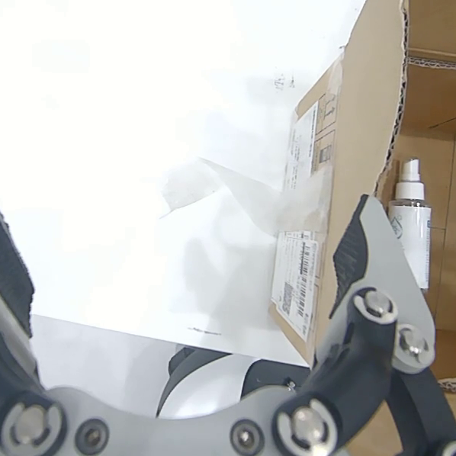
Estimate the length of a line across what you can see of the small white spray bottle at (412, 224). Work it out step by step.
Physical size ≈ 12.2 cm
Opposite edges: (399, 171), (428, 287)
Size in the image = √((428 - 399)² + (287 - 171)²) = 120 px
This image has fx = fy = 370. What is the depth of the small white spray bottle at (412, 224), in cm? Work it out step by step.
Distance = focal length × physical size / size in the image = 370 × 12.2 / 120 = 37.6 cm
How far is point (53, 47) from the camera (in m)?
0.443
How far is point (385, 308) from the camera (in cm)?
7.9
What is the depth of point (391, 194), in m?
0.398
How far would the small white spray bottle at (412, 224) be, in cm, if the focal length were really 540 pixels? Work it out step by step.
Distance = focal length × physical size / size in the image = 540 × 12.2 / 120 = 54.9 cm
